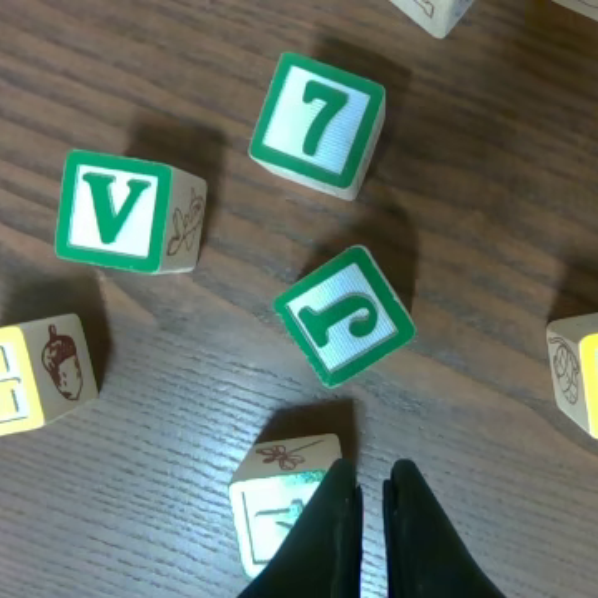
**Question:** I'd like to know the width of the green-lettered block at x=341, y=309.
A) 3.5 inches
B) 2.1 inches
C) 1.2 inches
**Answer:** C

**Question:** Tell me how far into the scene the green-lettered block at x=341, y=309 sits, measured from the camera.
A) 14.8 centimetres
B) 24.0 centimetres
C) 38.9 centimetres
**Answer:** A

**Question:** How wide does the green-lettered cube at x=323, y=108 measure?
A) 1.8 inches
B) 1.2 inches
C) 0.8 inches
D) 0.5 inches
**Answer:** B

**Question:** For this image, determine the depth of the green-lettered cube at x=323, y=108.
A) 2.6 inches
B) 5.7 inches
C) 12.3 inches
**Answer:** B

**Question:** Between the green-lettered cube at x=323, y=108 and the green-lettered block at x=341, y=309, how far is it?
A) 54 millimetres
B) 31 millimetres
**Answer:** A

